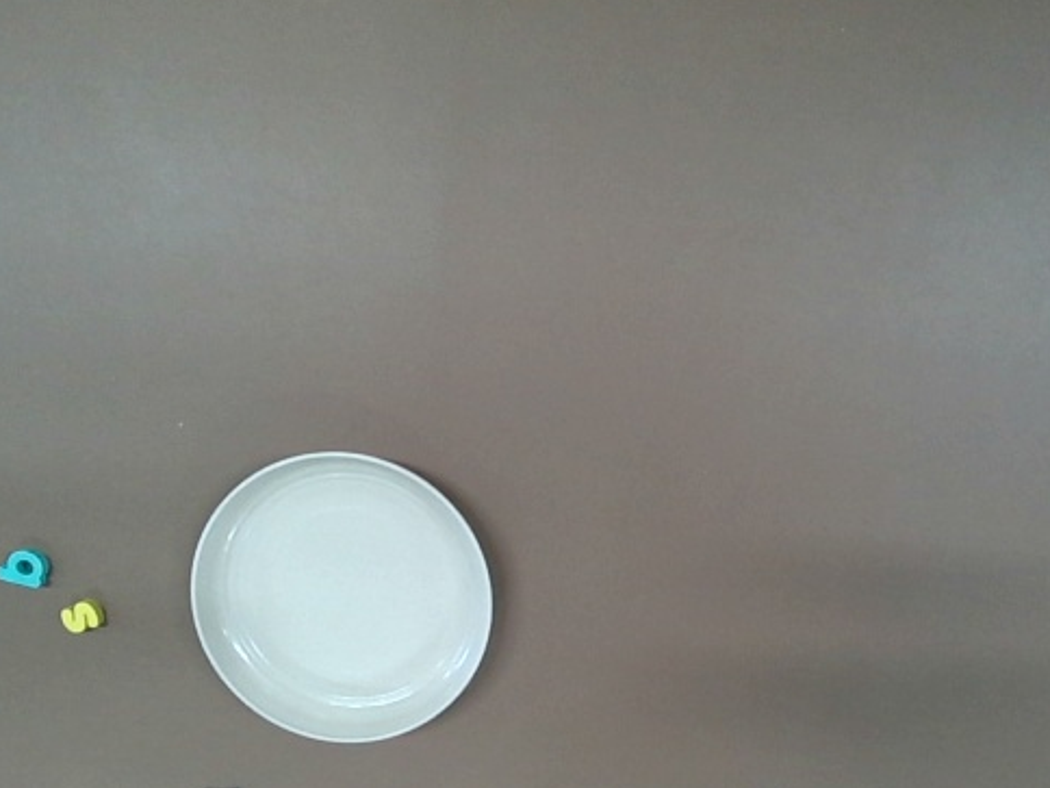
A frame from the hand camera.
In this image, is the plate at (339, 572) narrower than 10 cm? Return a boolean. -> False
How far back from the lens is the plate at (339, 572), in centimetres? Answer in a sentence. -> Along the camera's viewing axis, the plate at (339, 572) is 57 cm out.
